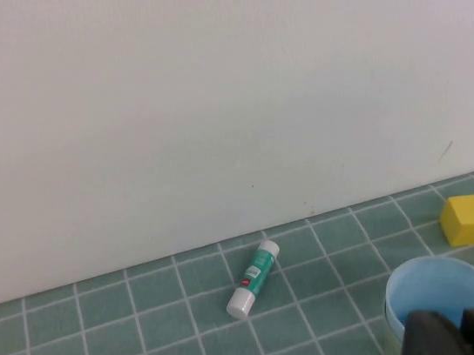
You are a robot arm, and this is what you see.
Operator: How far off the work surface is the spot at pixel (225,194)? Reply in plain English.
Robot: It's 2.8 inches up.
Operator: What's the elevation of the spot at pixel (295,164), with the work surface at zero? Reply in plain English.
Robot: Its height is 3.5 inches.
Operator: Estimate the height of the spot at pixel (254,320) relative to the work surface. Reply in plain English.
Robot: It's 0.0 inches up.
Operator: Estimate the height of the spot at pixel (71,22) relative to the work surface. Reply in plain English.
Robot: It's 10.6 inches up.
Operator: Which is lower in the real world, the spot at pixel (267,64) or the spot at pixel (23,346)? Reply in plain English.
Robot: The spot at pixel (23,346) is lower.
